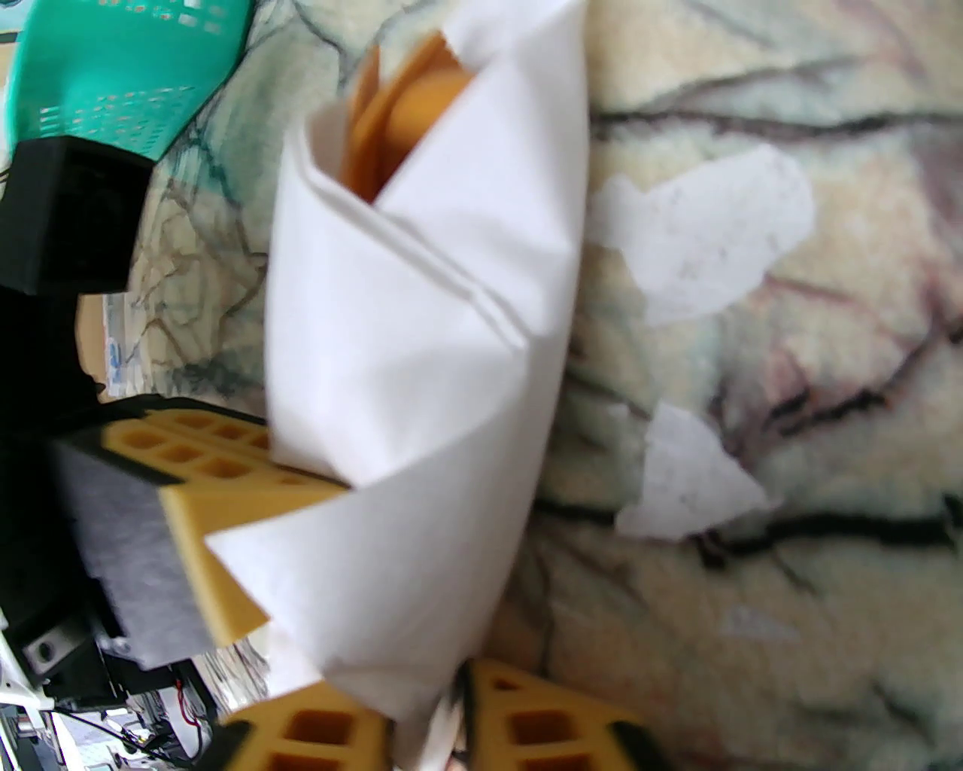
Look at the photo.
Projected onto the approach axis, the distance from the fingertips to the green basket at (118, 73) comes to 12 centimeters.
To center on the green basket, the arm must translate left.
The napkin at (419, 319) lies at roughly 7 centimeters from the camera.
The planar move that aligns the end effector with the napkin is 0 centimeters left and 6 centimeters up.
